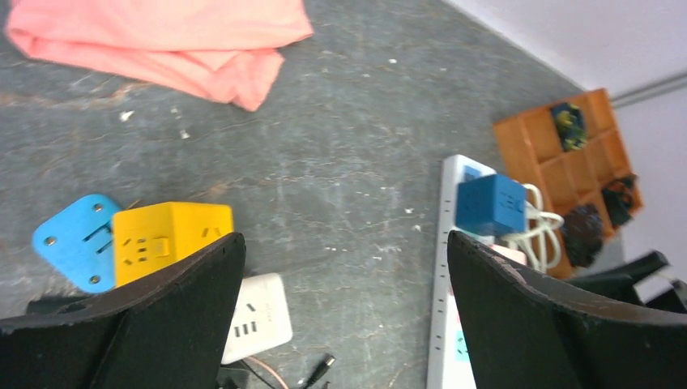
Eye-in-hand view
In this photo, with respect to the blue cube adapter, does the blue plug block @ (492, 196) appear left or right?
right
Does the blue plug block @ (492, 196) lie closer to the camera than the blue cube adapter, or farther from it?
farther
